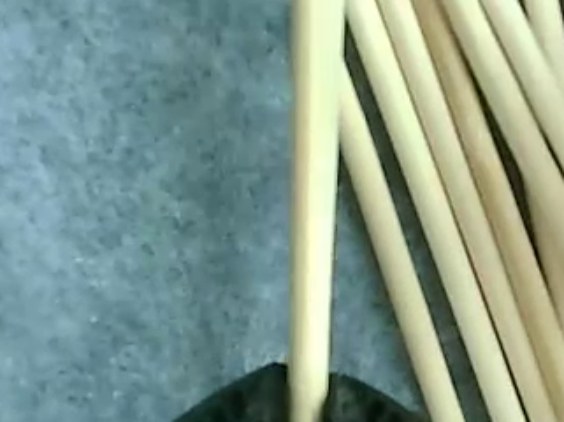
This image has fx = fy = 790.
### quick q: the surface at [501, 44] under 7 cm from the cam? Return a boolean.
false

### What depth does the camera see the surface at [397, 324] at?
14.4 cm

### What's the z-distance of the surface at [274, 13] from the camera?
14.4 cm

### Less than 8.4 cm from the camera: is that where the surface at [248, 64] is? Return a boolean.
false

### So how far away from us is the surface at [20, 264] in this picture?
14.4 cm

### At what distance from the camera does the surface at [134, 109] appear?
14.4 cm

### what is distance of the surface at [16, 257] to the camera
14.4 cm

